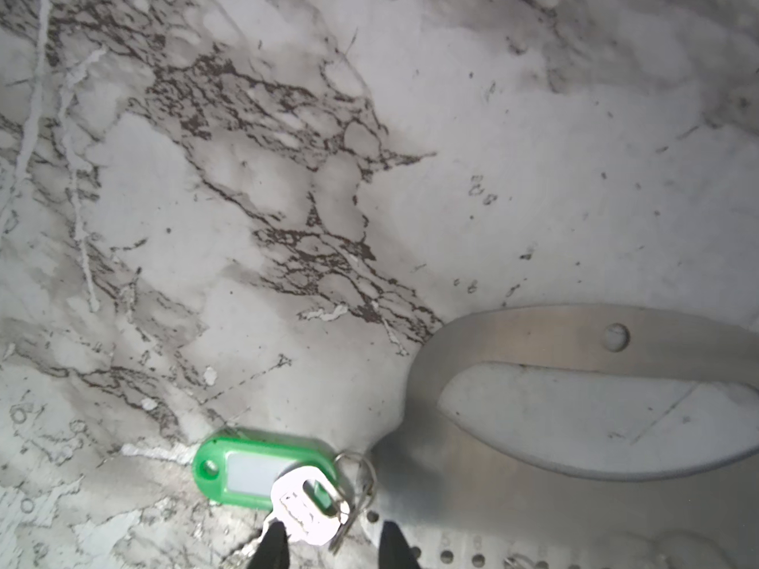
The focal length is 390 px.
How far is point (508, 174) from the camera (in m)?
0.12
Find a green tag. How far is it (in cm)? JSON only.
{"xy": [239, 467], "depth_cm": 13.0}
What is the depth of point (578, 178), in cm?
11.7
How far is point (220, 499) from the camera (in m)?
0.13
